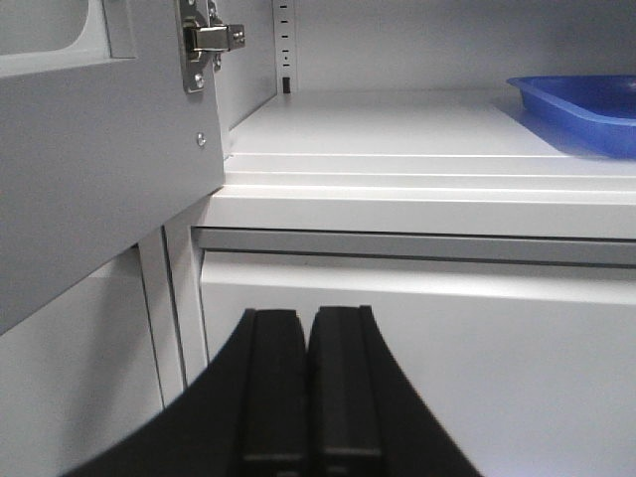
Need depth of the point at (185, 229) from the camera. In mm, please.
Approx. 351 mm.
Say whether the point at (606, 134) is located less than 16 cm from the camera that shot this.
No.
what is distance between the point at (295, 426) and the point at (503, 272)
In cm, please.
Approx. 29.5 cm.
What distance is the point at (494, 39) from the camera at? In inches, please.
Approx. 26.7 in.
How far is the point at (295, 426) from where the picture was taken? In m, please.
Approx. 0.075 m.
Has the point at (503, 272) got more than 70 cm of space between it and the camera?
No.
